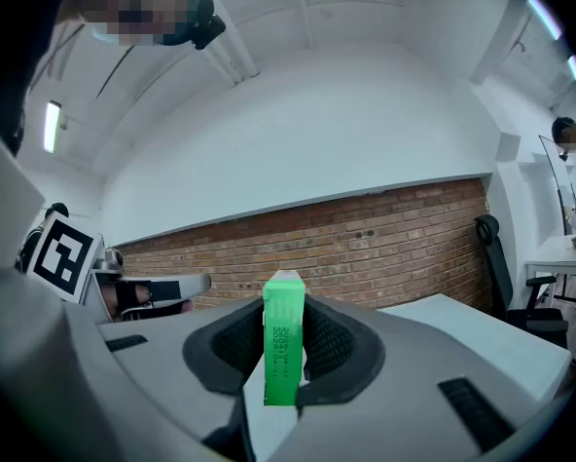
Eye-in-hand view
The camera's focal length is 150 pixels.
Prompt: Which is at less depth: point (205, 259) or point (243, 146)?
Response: point (243, 146)

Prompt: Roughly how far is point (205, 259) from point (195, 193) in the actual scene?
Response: 49.3 cm

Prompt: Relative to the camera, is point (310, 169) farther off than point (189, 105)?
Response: no

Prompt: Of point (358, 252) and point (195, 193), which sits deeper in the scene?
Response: point (195, 193)

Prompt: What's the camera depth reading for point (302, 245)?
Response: 85.6 cm

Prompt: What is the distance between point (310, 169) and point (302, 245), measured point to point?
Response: 43.1 cm

